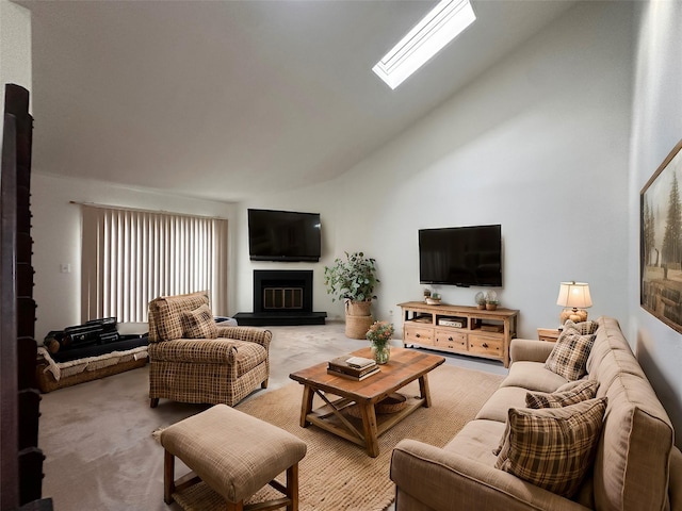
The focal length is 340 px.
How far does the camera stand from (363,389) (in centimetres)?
227

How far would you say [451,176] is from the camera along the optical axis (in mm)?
4891

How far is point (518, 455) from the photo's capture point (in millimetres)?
1112

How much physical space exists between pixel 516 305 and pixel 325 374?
2.97m

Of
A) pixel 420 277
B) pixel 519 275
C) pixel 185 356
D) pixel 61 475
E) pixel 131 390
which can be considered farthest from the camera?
pixel 420 277

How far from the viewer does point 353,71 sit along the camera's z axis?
3.70 meters

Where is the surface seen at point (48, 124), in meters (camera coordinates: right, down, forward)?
(-2.61, -1.18, 3.02)

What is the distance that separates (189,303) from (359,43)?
9.97 feet

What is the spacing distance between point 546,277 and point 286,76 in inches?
148

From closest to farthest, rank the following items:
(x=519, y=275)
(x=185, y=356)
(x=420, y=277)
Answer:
(x=185, y=356)
(x=519, y=275)
(x=420, y=277)

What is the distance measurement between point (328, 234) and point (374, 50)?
11.4 ft

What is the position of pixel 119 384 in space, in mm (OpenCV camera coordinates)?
(-2234, 1308, 3412)

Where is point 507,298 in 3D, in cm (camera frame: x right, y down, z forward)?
(217, 56, 439)

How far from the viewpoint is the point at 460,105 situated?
4824 mm

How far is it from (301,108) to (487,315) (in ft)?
11.0

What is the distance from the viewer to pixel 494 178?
4.50 m

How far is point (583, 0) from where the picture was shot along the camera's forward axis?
3.92m

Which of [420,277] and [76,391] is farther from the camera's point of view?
[420,277]

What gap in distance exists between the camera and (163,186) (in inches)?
196

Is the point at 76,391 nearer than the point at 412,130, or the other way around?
the point at 76,391

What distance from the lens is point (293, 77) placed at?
344cm

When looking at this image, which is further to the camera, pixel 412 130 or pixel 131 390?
pixel 412 130

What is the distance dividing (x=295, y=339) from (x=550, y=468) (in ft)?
14.3
